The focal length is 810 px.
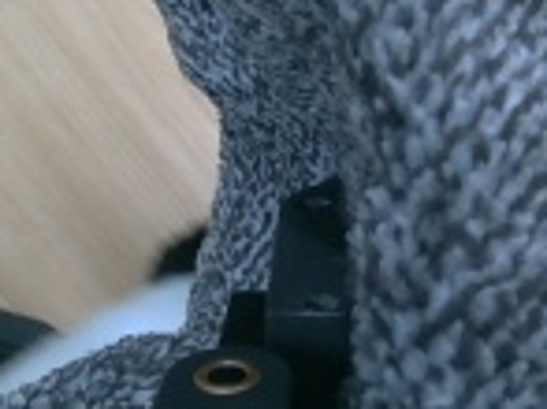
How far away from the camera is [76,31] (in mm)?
339

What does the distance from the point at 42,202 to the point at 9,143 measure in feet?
0.104

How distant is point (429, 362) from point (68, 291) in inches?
9.30

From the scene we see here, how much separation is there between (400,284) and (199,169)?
0.764ft

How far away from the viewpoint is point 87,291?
288 mm

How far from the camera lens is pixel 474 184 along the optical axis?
0.226 ft

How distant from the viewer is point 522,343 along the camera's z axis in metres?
0.068

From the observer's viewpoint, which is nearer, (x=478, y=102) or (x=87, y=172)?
(x=478, y=102)

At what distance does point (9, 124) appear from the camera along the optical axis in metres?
0.325

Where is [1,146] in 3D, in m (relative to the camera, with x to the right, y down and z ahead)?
(-0.104, -0.022, 0.321)

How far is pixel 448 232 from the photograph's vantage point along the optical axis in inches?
2.73

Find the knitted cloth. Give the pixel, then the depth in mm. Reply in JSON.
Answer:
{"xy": [433, 35], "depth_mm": 70}

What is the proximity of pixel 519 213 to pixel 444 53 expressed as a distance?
0.61 inches

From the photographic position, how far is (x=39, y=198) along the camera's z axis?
30.8cm

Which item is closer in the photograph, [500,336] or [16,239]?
[500,336]

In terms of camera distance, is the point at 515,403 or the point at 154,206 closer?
the point at 515,403

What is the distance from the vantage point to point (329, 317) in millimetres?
78

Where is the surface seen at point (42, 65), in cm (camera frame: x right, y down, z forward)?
(-9.2, -5.6, 33.5)
